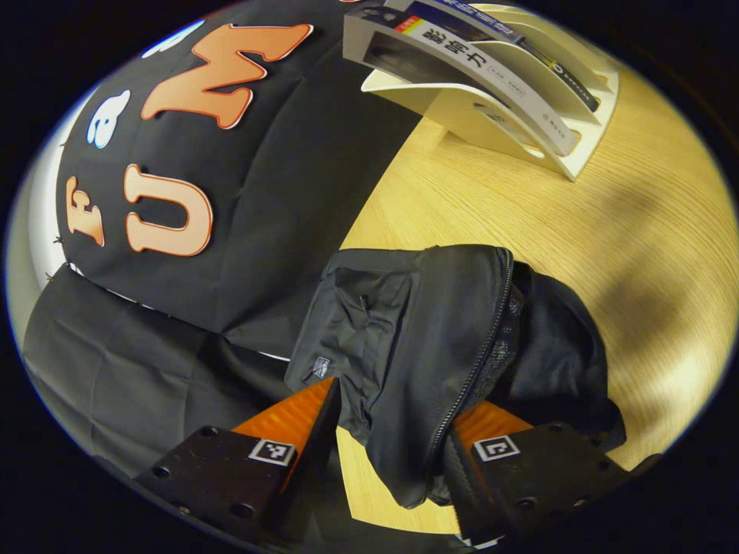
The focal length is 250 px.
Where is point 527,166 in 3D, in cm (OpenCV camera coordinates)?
(19.0, -15.3, 22.5)

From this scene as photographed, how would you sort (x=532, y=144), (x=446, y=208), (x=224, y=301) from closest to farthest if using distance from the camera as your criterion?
(x=532, y=144)
(x=446, y=208)
(x=224, y=301)

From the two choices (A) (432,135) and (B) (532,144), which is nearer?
(B) (532,144)

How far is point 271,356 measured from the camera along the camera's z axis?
94.9 centimetres

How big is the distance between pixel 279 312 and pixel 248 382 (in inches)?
13.77

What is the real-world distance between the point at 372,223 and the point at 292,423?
549 mm

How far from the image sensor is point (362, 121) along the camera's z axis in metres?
0.49

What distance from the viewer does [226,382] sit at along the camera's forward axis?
2.391ft

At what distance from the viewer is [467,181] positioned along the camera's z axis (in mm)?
321

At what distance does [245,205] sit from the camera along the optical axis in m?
0.57

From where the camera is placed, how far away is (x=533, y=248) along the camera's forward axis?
0.687ft

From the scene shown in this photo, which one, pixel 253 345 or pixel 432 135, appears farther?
pixel 253 345

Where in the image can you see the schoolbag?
[420,338]

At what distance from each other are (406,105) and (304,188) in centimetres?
39.6

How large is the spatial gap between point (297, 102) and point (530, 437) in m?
0.66

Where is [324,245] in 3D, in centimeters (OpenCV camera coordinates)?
(-14.0, -11.3, 75.2)

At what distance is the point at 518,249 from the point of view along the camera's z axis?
0.741ft

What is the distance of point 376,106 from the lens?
464 mm
